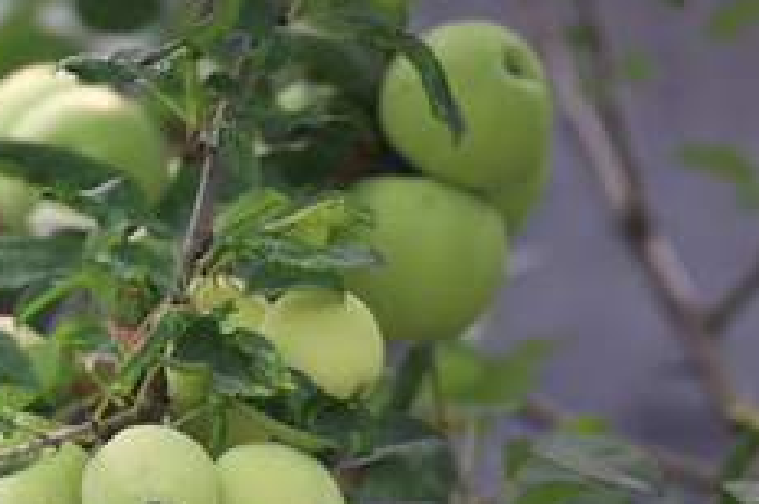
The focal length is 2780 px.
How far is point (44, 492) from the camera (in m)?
0.855
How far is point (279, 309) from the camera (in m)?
0.911
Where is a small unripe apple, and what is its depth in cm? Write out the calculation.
Position in the image: (423, 256)
Endpoints: (390, 178), (459, 332)
Span in the image = sqrt((459 - 390)**2 + (332 - 178)**2) = 169 px
Physical span ~ 6.5 cm
Distance = focal length * physical span / span in the image = 2780 * 6.5 / 169 = 106.9 cm
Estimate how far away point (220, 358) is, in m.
0.862
